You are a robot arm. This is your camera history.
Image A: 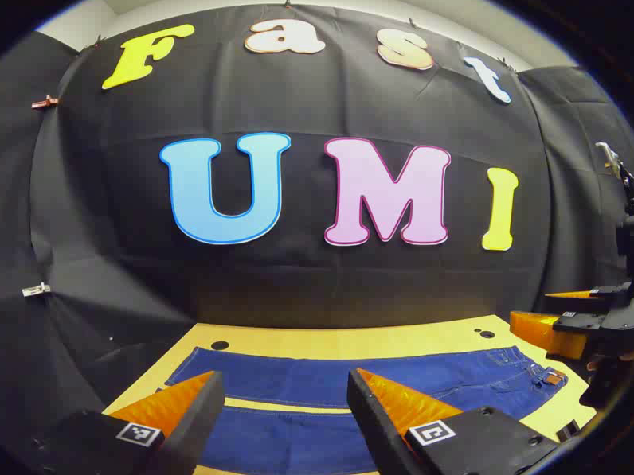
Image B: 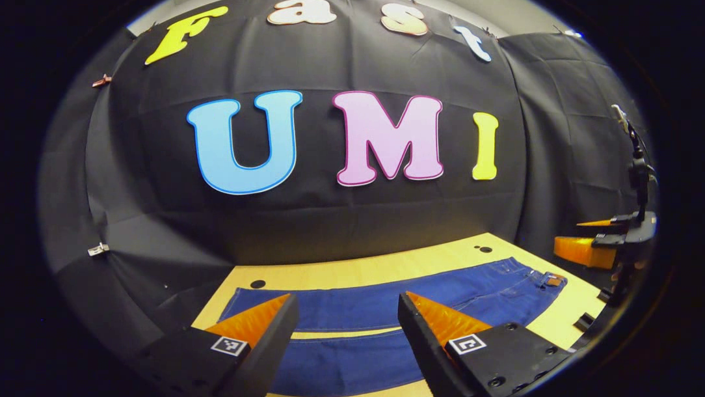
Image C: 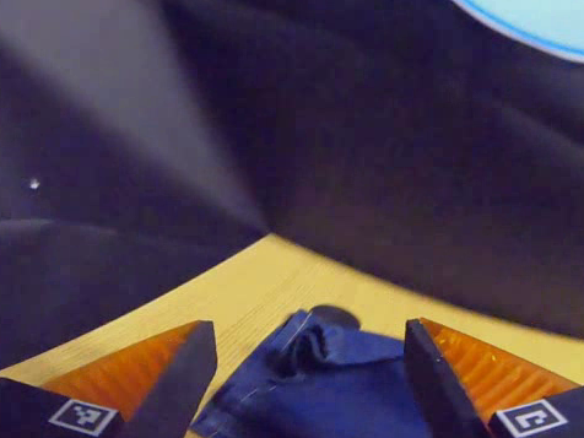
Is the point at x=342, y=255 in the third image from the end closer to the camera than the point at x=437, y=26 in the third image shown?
No.
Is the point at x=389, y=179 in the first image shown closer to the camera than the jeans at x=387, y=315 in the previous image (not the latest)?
No.
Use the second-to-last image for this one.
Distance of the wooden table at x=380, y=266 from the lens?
66.2cm.
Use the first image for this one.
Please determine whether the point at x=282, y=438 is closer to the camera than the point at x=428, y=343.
Yes.
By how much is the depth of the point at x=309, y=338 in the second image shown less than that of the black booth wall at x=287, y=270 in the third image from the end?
31.9cm.
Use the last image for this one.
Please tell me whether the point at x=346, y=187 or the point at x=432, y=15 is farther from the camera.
The point at x=346, y=187.
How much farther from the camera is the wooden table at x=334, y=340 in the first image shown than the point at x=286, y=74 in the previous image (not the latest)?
20.9cm.
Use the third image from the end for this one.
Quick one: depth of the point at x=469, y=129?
62.5cm.
